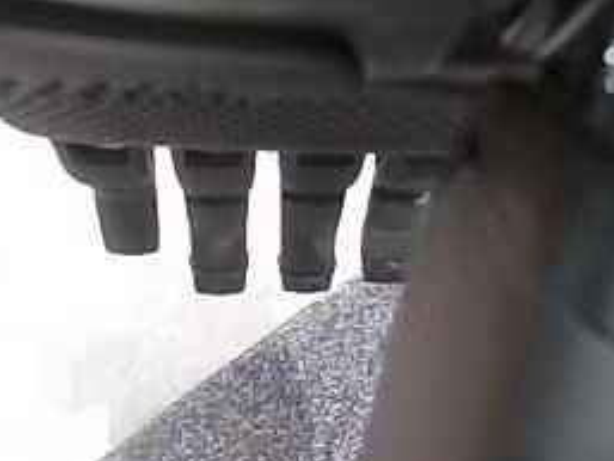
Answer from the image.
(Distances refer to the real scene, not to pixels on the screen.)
Input: Can you estimate how far pixel (433, 321) is from pixel (256, 373)?
Output: I'd say 45.6 cm.
Input: Please compare pixel (256, 373) and pixel (543, 192) and say which is nearer to the camera.
Output: Pixel (543, 192) is closer.
Input: How far does pixel (498, 96) lie from the point of view of this shot?
Output: About 7.2 cm from the camera.
Input: What is the true 3D distance from pixel (498, 96) to pixel (428, 34)?
Output: Looks like 1.0 cm.
Input: Please compute the straight-line distance between pixel (457, 20) and pixel (469, 115).
Output: About 1.2 cm apart.
Input: Tell me the distance from the camera to pixel (469, 115).
Output: Estimated at 7.5 cm.
Input: What depth does the camera see pixel (428, 34) at?
Output: The depth is 6.6 cm.
